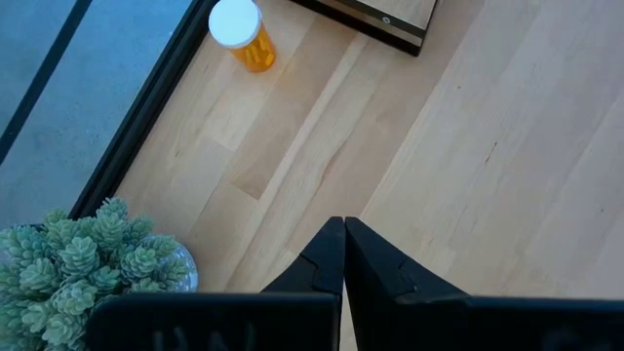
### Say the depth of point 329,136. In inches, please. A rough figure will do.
Depth: 12 in.

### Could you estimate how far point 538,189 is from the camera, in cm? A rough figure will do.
Somewhere near 28 cm.

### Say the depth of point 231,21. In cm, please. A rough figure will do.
Depth: 27 cm.

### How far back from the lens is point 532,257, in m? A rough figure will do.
Point 532,257 sits about 0.27 m away.

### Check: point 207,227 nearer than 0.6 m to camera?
Yes.

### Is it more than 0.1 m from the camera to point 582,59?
Yes.

